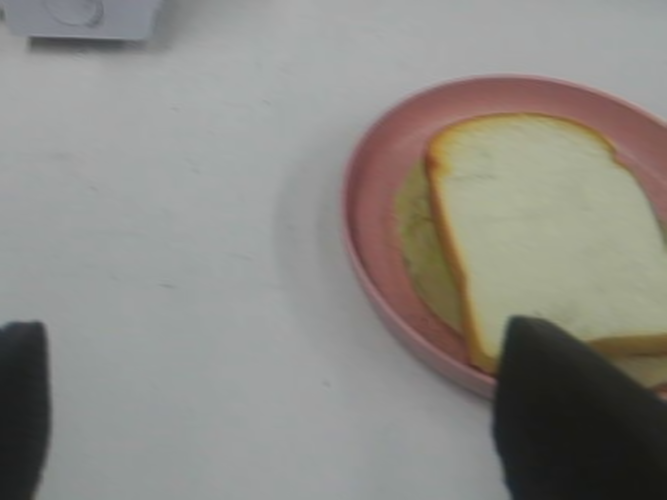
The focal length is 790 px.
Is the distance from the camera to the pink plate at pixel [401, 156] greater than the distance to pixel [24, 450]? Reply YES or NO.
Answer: YES
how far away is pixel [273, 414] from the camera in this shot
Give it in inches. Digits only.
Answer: 15
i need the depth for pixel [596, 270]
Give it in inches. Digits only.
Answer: 15
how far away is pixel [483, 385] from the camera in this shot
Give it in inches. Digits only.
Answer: 14
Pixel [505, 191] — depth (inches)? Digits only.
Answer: 16
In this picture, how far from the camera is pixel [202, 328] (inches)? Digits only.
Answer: 16
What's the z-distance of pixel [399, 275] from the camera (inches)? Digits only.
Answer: 16
